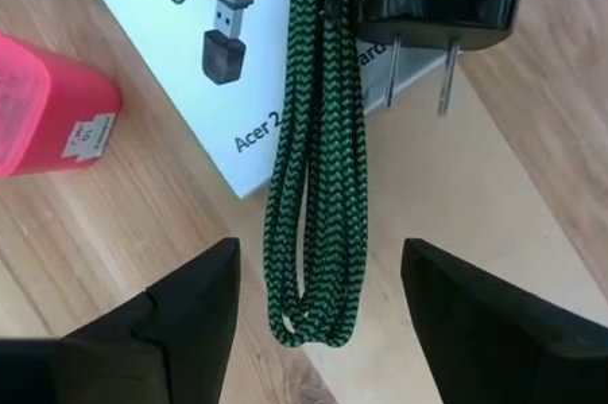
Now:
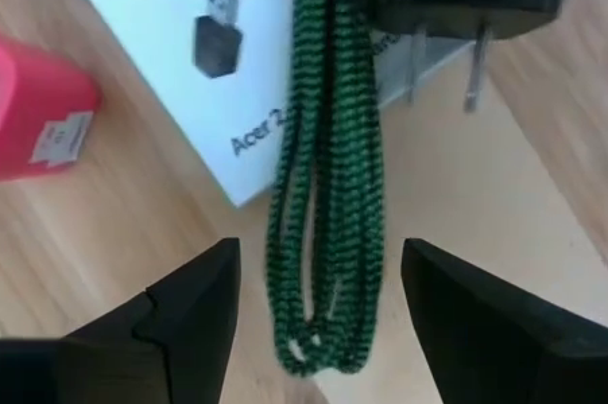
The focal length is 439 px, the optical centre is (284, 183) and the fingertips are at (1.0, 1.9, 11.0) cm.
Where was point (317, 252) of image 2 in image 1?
[309, 240]
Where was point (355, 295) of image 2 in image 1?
[338, 275]
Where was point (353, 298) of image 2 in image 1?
[336, 277]
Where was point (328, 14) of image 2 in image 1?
[317, 29]
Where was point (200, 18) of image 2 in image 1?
[209, 31]
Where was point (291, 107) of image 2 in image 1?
[286, 110]
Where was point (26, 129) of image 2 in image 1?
[58, 128]
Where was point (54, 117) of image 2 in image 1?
[83, 118]
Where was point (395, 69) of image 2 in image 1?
[379, 77]
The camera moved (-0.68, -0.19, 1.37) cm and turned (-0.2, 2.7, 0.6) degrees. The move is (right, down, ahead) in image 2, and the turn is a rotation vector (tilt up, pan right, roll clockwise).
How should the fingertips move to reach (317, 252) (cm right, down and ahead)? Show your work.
Same point in image 1: (309, 240)
Lens distortion: small
Corrected for the turn = (309, 240) rotated by (0.2, -2.7, -0.6) degrees = (289, 238)
Disparity in x = 289 - 317 = -28 px
Pixels from centre = 289 - 284 = 5 px
Depth = (focal length · move right - pixels from centre · move ahead) / disparity = (439 · (-0.68) - 5 · 1.37) / (-28) = (-298.52 - 6.85) / (-28) = -305.37 / (-28) = 10.9 cm
Right of the camera = (x - centre x) · depth / focal length = (317 - 284) · 10.9 / 439 = 0.8 cm
Down from the camera = (y - centre y) · depth / focal length = (252 - 183) · 10.9 / 439 = 1.7 cm
From the fingertips = (right, down, depth) - fingertips = (0.8, 1.7, 10.9) - (1.0, 1.9, 11.0) = (-0.2, -0.2, -0.1) cm
Between the fingers? yes
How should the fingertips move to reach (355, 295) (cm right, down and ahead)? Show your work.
Same point in image 1: (338, 275)
Lens distortion: small
Corrected for the turn = (338, 275) rotated by (0.2, -2.7, -0.6) degrees = (318, 273)
Disparity in x = 318 - 355 = -37 px
Pixels from centre = 318 - 284 = 34 px
Depth = (focal length · move right - pixels from centre · move ahead) / disparity = (439 · (-0.68) - 34 · 1.37) / (-37) = (-298.52 - 46.58) / (-37) = -345.1 / (-37) = 9.3 cm
Right of the camera = (x - centre x) · depth / focal length = (355 - 284) · 9.3 / 439 = 1.5 cm
Down from the camera = (y - centre y) · depth / focal length = (295 - 183) · 9.3 / 439 = 2.4 cm
From the fingertips = (right, down, depth) - fingertips = (1.5, 2.4, 9.3) - (1.0, 1.9, 11.0) = (0.5, 0.5, -1.7) cm
Between the fingers? yes
